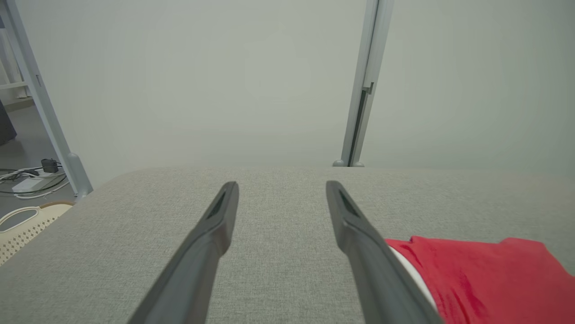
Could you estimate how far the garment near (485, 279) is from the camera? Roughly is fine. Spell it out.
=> one hundred seventy-nine millimetres
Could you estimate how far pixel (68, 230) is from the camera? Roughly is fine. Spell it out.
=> two hundred eighty-two millimetres
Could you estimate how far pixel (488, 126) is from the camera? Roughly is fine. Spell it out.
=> seven hundred nineteen millimetres
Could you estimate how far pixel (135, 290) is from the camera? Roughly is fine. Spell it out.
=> two hundred four millimetres
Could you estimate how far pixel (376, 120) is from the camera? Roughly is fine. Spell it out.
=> seven hundred twelve millimetres
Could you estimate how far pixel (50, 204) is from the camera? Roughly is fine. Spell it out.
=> six hundred eighty millimetres
